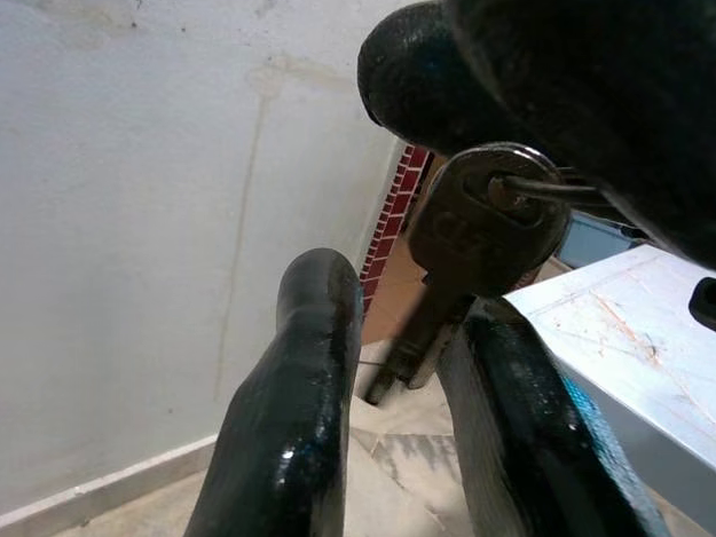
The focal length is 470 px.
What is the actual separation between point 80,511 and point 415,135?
97.0 centimetres

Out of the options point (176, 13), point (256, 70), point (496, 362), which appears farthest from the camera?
point (256, 70)

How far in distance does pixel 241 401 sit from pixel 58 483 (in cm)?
89.0

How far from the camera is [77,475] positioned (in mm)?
763

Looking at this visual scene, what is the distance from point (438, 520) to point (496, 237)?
3.686 feet

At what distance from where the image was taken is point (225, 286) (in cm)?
75.4

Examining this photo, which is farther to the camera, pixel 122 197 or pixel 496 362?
pixel 122 197

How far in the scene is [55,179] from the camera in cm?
51.1

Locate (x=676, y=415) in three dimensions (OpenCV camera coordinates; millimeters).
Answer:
(245, 113, 349)

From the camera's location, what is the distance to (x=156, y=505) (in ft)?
2.846

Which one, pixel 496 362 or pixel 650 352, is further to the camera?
pixel 650 352

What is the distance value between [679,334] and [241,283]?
0.612 m

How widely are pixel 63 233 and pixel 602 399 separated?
0.587 metres

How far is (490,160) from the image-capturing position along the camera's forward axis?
68mm

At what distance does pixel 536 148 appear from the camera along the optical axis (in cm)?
6.5

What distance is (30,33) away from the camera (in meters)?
0.435

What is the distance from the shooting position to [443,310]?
0.076 metres

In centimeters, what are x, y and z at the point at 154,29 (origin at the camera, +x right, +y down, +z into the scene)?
(-22.1, -25.9, 49.9)

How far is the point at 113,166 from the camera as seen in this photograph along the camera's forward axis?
1.787 ft

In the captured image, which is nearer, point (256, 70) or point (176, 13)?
point (176, 13)

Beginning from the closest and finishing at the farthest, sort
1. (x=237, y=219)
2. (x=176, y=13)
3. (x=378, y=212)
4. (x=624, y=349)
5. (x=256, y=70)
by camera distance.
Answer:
(x=624, y=349), (x=176, y=13), (x=256, y=70), (x=237, y=219), (x=378, y=212)

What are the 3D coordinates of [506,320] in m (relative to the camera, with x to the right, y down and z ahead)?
(0.026, 0.009, 0.080)

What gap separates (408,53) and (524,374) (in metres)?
0.053
